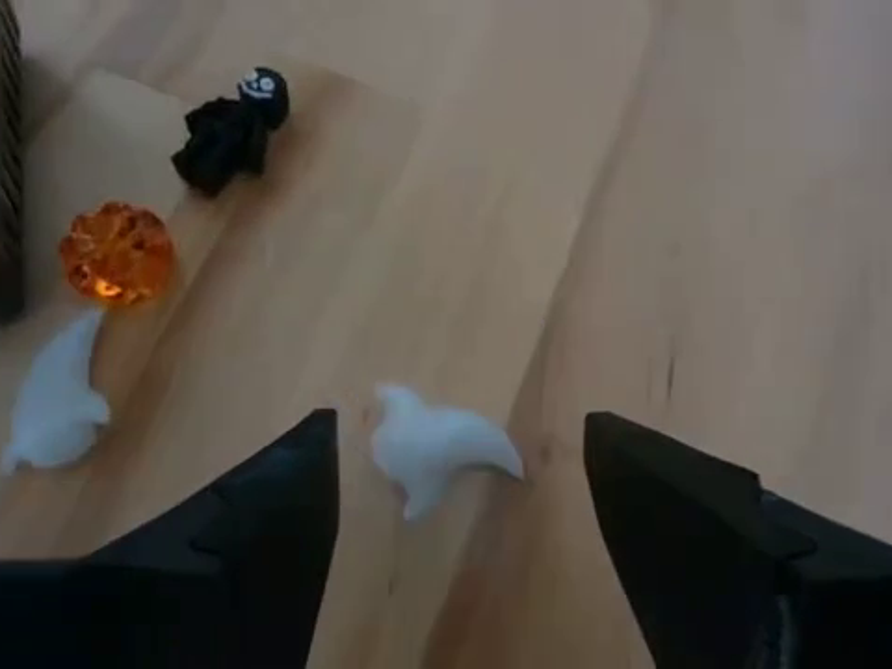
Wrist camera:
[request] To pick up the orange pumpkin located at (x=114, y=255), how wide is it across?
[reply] About 2.3 centimetres.
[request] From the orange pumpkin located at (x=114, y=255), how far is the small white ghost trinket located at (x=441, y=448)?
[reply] My estimate is 8.4 centimetres.
